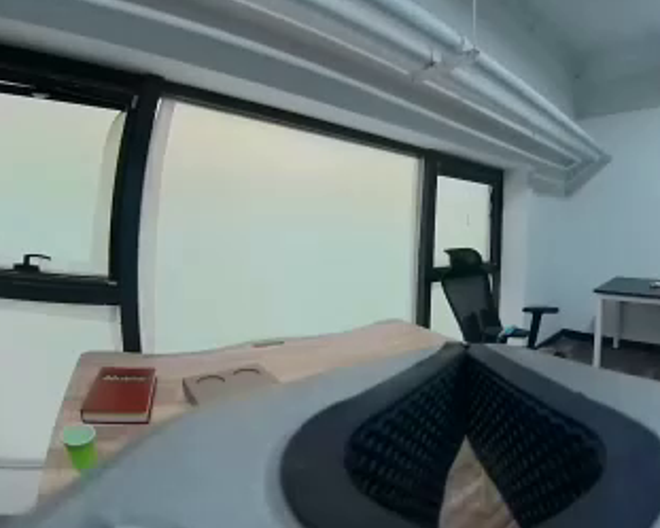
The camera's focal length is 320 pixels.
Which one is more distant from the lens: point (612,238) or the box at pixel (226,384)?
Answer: Point (612,238)
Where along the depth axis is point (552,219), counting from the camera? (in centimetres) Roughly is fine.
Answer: About 251 cm
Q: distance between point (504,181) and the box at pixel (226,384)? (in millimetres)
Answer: About 2522 mm
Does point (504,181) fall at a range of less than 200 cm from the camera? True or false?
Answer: False
